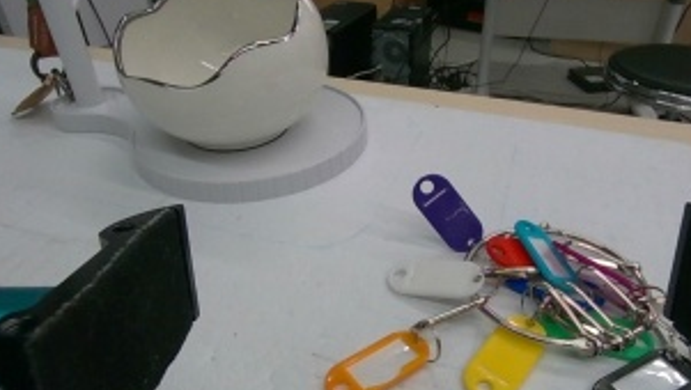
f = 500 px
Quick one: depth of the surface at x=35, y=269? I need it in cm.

26.8 centimetres

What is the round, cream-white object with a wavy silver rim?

A bowl

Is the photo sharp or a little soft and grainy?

A little soft and grainy

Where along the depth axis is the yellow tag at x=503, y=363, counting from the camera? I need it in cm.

20.2 centimetres

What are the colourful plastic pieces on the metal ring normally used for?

Labelling keys

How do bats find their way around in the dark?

Many bats make high-pitched calls and listen for the echoes.

